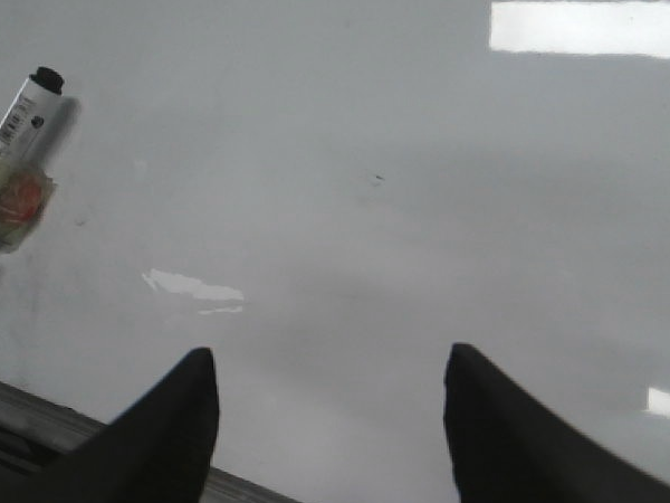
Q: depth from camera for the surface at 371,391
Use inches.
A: 8.9 in
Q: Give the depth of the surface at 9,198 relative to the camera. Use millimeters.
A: 287 mm
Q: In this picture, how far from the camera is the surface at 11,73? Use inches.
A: 11.9 in
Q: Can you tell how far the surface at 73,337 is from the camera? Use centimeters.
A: 27.9 cm
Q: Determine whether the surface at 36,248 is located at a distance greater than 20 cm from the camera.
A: yes
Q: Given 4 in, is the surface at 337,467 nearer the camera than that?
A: no
